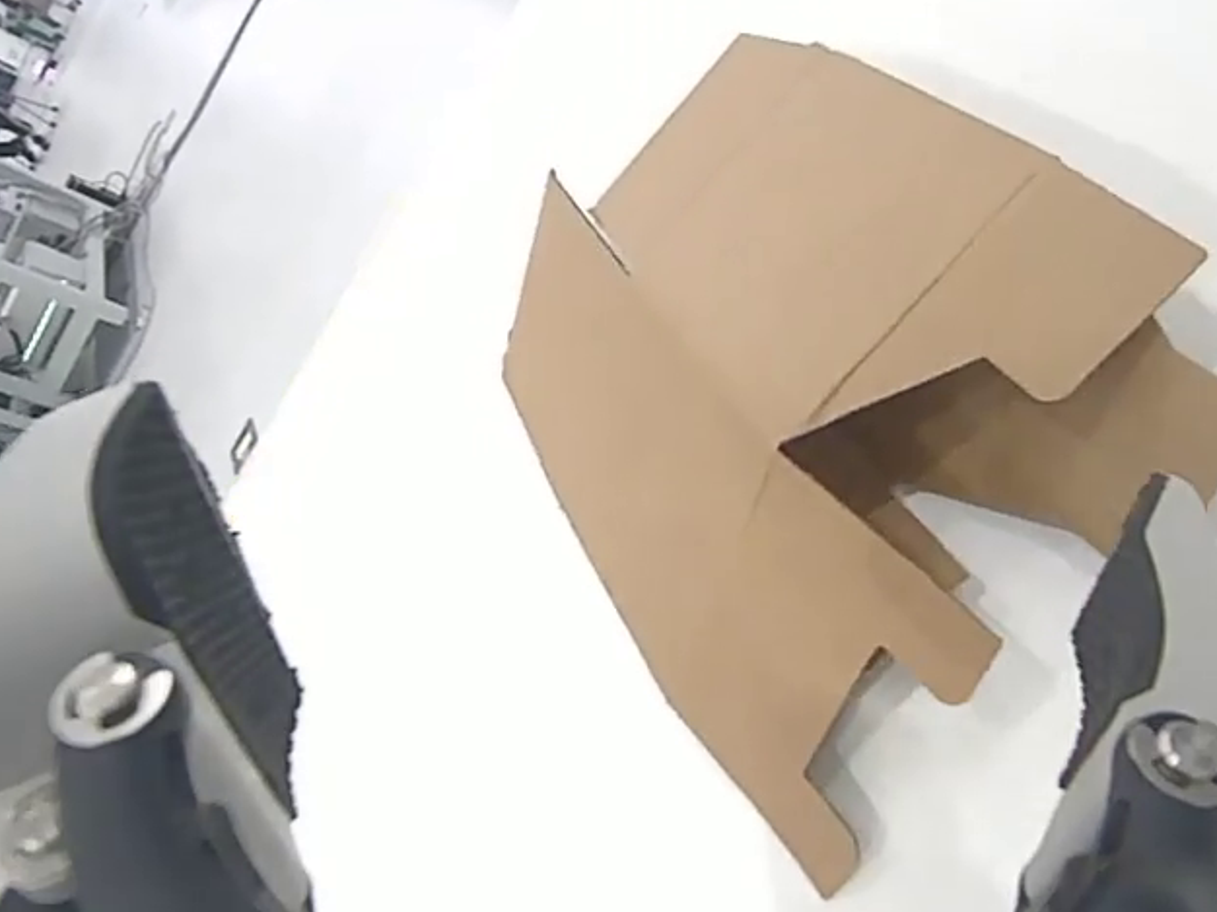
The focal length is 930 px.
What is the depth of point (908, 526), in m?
0.216
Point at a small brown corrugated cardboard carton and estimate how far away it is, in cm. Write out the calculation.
Location: (838, 296)
Edge pixels: (621, 612), (1051, 158)
Size in pixels = sqrt((1051 - 621)^2 + (612 - 158)^2) = 625 px
Real size ≈ 14.8 cm
Distance from the camera = focal length * real size / size in pixels = 930 * 14.8 / 625 = 22.0 cm
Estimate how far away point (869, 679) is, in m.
0.213
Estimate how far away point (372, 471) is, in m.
0.421
